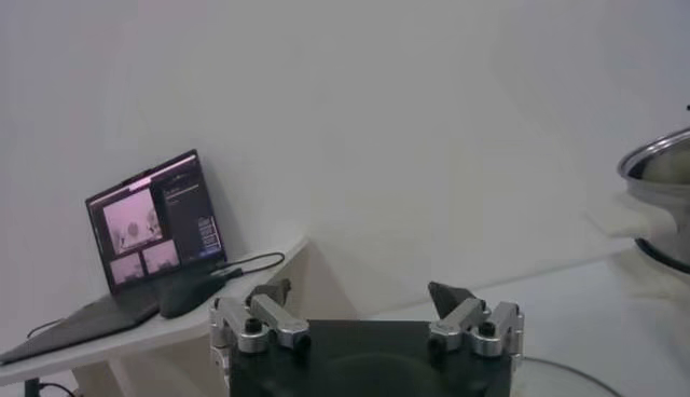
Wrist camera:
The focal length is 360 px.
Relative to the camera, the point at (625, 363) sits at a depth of 40.0 cm.
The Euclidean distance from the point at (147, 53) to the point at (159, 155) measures 23.5 cm.
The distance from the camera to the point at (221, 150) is 80.8 cm.
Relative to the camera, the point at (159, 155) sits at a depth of 85.5 cm.
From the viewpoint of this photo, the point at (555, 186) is 64.3 cm away.
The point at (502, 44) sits 62.2 cm from the camera.
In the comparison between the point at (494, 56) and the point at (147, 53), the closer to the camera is the point at (494, 56).
